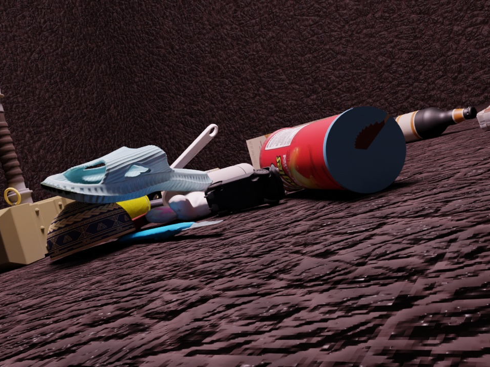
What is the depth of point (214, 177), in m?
0.810
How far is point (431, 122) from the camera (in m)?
0.905
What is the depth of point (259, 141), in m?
0.919
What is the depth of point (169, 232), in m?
0.510
